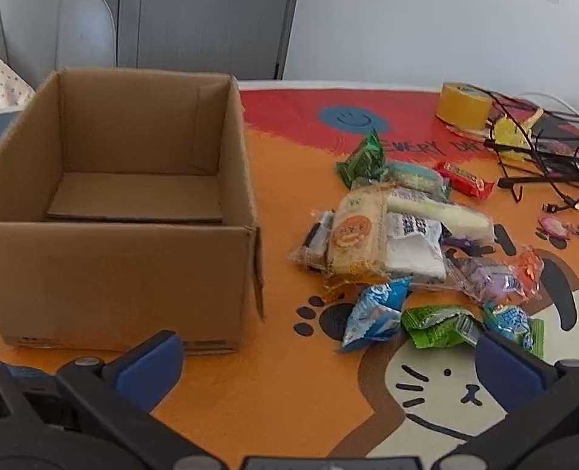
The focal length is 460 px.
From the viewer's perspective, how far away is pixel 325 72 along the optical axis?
5.826 feet

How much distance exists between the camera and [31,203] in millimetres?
287

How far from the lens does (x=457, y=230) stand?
371 mm

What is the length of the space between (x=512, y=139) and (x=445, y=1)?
757 mm

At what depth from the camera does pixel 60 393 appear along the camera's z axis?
0.084m

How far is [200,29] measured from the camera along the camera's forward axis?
73.25 inches

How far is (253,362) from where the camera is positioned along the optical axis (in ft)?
0.873

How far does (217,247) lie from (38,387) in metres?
0.126

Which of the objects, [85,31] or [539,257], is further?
[85,31]

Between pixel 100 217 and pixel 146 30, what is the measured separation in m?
1.739

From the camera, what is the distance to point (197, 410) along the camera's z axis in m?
0.235

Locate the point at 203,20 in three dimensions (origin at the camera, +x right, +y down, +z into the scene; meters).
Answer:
(-0.401, -0.947, 1.836)

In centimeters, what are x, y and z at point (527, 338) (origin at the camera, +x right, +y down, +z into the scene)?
(16.3, 7.3, 27.6)

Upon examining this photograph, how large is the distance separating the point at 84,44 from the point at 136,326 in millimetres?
840

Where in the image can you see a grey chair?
[37,20]

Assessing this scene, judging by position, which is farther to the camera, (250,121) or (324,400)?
(250,121)

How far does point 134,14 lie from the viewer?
1.688 metres

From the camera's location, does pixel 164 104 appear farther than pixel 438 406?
Yes
